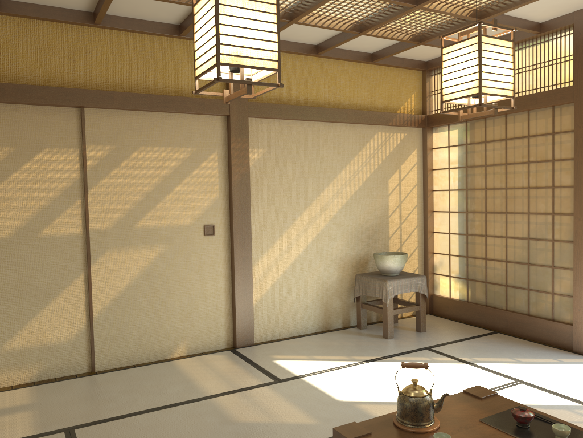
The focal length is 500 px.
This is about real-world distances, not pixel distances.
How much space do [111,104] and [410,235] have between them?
142 inches

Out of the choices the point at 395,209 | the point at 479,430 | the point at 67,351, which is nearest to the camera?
the point at 479,430

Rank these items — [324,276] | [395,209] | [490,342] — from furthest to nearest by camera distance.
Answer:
[395,209]
[324,276]
[490,342]

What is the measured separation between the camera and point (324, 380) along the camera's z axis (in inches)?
156

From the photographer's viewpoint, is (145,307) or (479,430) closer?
(479,430)

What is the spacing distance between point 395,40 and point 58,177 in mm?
3451

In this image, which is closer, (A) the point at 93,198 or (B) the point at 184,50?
(A) the point at 93,198

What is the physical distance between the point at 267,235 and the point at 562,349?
2.93m

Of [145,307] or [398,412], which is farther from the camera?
[145,307]

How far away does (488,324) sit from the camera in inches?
212

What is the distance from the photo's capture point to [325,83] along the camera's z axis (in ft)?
17.6

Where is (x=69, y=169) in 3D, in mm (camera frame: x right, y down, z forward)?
(-1838, -408, 4186)

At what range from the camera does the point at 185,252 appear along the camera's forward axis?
467 cm

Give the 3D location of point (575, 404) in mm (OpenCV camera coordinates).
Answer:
(1918, 1252, 3412)

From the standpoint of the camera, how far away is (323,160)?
5364 mm

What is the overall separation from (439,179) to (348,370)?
2799mm

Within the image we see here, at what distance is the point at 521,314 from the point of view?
16.5 ft

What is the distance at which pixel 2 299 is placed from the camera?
398 cm

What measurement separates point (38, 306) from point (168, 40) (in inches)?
99.5

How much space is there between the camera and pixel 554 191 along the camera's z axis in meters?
4.71

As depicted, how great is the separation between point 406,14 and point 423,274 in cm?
309

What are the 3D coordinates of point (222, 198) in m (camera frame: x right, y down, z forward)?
(-0.66, -0.20, 4.83)

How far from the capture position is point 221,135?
4804 mm
